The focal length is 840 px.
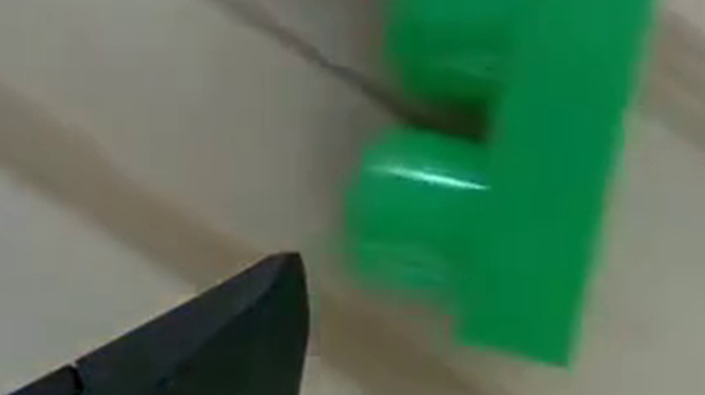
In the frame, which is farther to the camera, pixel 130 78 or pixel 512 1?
pixel 130 78

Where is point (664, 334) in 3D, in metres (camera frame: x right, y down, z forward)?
(0.058, 0.026, 0.150)

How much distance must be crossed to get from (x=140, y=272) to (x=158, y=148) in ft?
0.072

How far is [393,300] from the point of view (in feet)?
0.505

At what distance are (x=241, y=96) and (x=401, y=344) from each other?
52mm

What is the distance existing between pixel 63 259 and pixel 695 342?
0.114m

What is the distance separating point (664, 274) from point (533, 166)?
0.049 m

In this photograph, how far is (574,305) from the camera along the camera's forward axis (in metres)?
0.118

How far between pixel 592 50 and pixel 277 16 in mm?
60

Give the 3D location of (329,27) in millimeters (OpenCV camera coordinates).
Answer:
(-4, -30, 150)

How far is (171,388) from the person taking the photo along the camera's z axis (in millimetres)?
77

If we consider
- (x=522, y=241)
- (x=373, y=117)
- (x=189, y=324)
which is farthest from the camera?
(x=373, y=117)

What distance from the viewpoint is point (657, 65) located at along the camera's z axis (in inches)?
5.72

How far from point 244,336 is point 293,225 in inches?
2.57

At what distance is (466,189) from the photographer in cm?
12.2

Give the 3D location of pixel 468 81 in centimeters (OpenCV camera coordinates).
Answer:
(1.8, -1.8, 12.6)

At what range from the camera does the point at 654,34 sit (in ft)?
0.475

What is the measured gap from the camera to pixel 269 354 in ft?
0.316

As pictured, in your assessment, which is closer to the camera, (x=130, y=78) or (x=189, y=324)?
(x=189, y=324)

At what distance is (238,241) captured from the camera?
155 millimetres

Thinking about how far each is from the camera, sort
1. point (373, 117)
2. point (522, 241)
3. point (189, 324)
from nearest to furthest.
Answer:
point (189, 324) → point (522, 241) → point (373, 117)

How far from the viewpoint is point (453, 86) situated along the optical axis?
12.8cm
